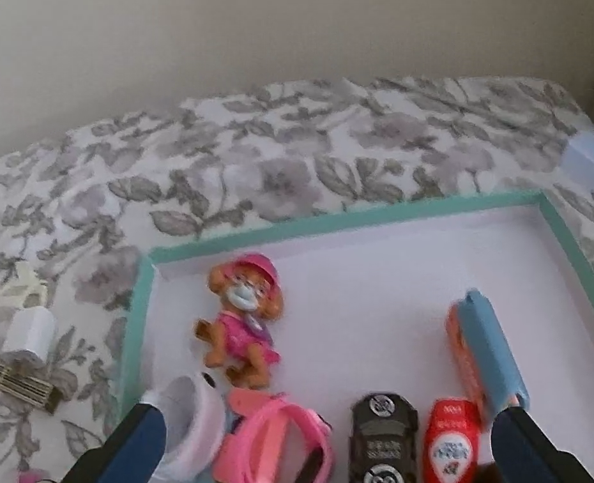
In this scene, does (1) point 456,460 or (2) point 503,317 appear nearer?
(1) point 456,460

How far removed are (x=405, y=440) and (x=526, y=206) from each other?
18.9 centimetres

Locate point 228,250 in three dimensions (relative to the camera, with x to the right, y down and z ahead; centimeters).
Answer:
(-4.7, 0.5, 26.9)

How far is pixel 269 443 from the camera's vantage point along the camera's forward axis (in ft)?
0.575

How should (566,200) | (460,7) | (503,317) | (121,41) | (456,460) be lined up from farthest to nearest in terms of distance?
(121,41)
(460,7)
(566,200)
(503,317)
(456,460)

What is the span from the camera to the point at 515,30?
402mm

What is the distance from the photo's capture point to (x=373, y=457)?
155 mm

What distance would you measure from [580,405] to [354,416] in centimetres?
13.6

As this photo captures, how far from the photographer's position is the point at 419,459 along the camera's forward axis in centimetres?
17.0

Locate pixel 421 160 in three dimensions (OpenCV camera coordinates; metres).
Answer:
(0.107, -0.072, 0.325)

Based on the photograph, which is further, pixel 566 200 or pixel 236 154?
pixel 236 154

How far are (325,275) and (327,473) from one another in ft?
0.425

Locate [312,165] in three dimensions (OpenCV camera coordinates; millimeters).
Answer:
(13, -64, 326)

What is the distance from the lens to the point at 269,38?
45.5 cm

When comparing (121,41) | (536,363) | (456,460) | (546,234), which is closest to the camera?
(456,460)

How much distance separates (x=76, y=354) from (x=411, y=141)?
1.107 ft

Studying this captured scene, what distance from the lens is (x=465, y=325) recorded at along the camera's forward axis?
18.5 centimetres

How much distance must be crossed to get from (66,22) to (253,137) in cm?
36.3

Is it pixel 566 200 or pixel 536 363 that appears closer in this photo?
pixel 536 363

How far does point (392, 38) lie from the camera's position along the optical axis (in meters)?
0.440

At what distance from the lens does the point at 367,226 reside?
0.263 meters

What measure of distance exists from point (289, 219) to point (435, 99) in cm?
22.8

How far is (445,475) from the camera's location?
14.9 cm
